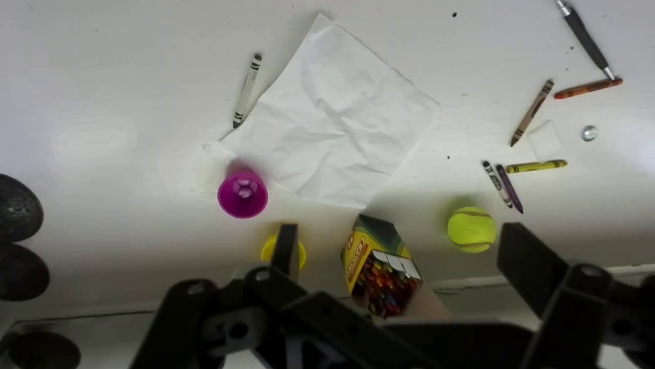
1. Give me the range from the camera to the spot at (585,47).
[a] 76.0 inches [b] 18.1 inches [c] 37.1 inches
[b]
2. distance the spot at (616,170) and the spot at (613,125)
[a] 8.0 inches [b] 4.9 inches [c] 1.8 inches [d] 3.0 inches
[d]
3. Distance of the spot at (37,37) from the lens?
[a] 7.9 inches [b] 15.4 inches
[b]
